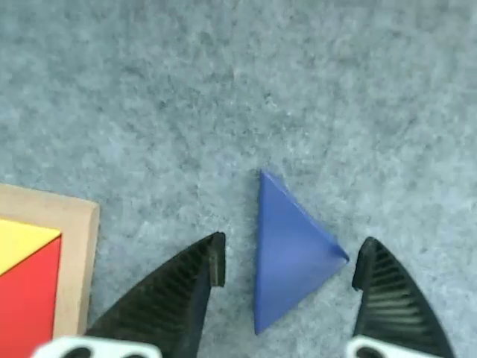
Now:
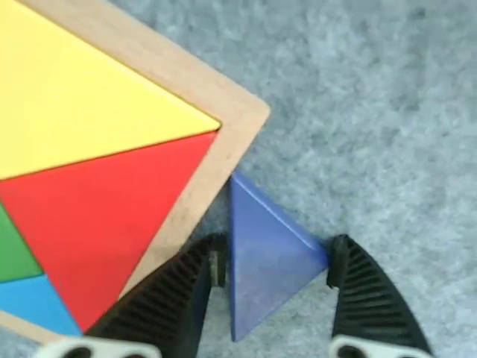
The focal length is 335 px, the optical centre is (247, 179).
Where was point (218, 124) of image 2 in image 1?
[58, 231]
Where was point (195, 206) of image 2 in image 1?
[71, 298]
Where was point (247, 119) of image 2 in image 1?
[76, 220]
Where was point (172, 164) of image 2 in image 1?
[39, 272]
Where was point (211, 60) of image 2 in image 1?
[45, 187]
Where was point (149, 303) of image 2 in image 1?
on the gripper
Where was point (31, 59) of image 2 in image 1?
out of view
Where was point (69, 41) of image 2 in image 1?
out of view
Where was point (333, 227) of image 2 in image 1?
hidden
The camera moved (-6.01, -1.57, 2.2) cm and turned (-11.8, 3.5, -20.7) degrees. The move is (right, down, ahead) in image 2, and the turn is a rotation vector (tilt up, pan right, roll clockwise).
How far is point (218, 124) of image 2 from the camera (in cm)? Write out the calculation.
In image 1: (58, 231)
Lens distortion: small
Without the rotation = (58, 231) rotated by (11.8, -3.5, 20.7) degrees = (34, 86)
Disparity in x = 34 - 218 = -184 px
Pixels from centre = 34 - 247 = -213 px
Depth = (focal length * move right - pixels from centre * move ahead) / disparity = (335 * (-6.01) - (-213) * 2.2) / (-184) = (-2013.35 - (-468.6)) / (-184) = -1544.75 / (-184) = 8.4 cm
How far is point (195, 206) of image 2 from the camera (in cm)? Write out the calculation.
In image 1: (71, 298)
Lens distortion: small
Without the rotation = (71, 298) rotated by (11.8, -3.5, 20.7) degrees = (31, 156)
Disparity in x = 31 - 195 = -164 px
Pixels from centre = 31 - 247 = -216 px
Depth = (focal length * move right - pixels from centre * move ahead) / disparity = (335 * (-6.01) - (-216) * 2.2) / (-164) = (-2013.35 - (-475.2)) / (-164) = -1538.15 / (-164) = 9.4 cm
